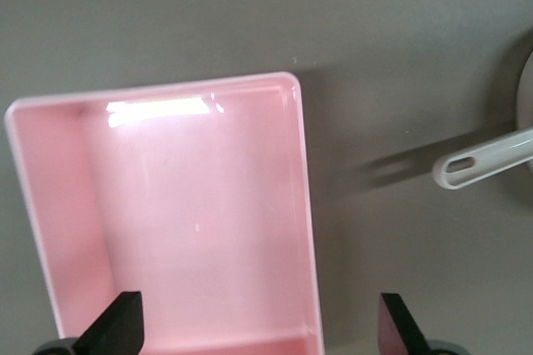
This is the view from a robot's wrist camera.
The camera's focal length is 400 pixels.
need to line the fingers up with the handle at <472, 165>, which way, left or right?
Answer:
right
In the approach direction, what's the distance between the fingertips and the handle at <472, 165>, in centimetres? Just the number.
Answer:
21
